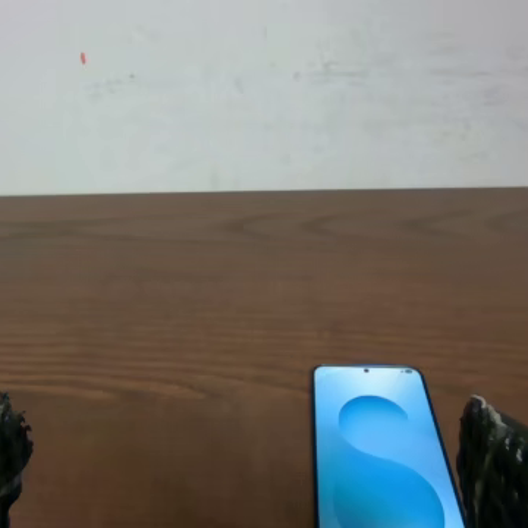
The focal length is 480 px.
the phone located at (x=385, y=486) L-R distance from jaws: Right by 7.4 centimeters
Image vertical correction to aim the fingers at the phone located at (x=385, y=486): Down
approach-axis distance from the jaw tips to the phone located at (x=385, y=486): 10.5 centimeters
